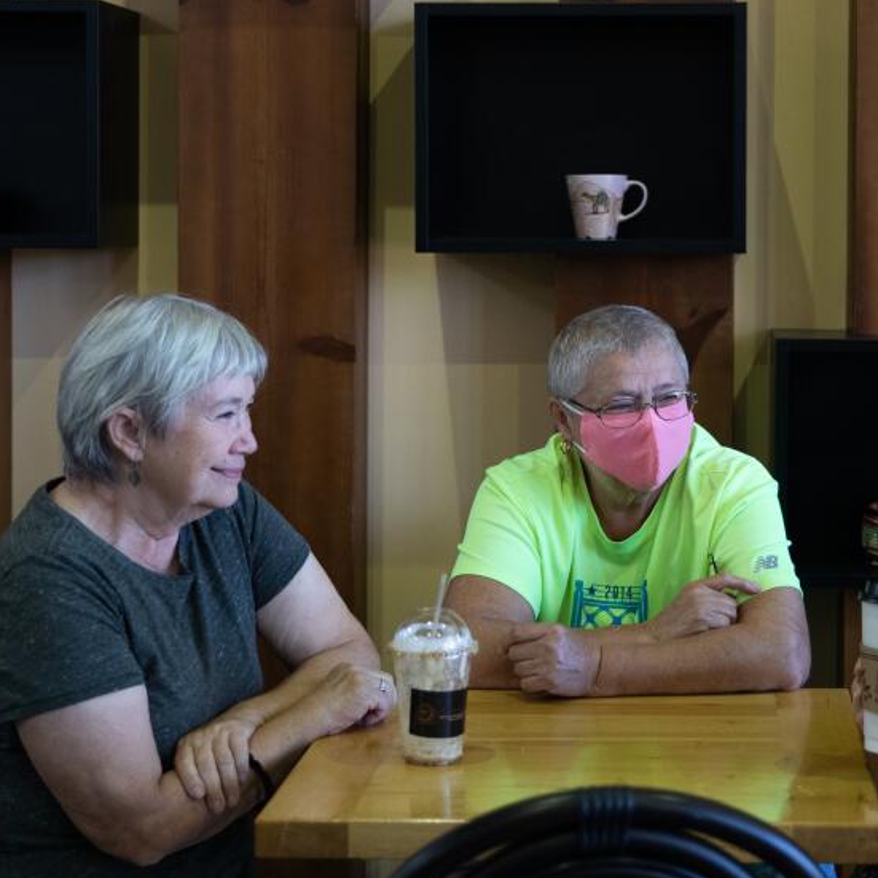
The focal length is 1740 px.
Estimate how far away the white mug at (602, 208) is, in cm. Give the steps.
Endpoints: (568, 199), (649, 199)
Actual size ≈ 14.3 cm
Size in the image = 649 − 568 = 81 px
Depth = focal length × actual size / size in the image = 1740 × 14.3 / 81 = 307.2 cm
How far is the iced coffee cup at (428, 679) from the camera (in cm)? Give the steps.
Endpoints: (435, 610), (434, 766)
Actual size ≈ 17.5 cm
Size in the image = √((435 − 434)² + (766 − 610)²) = 156 px
Depth = focal length × actual size / size in the image = 1740 × 17.5 / 156 = 195.2 cm
